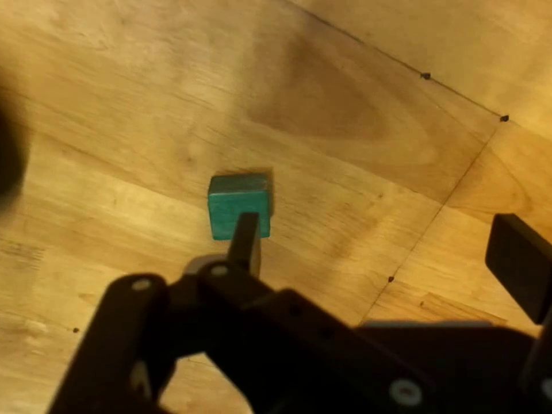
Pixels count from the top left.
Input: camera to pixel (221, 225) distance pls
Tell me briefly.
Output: Around 28.3 cm.
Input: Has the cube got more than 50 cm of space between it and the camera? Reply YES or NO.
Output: NO
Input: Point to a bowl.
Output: I can't find the bowl in this picture.
